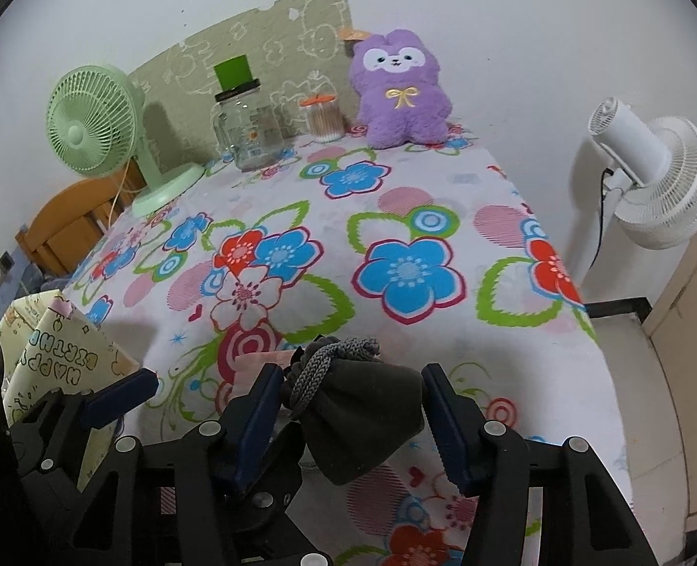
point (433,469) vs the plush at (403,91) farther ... the plush at (403,91)
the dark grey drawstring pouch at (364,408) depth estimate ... 100 millimeters
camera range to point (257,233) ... 293 millimeters
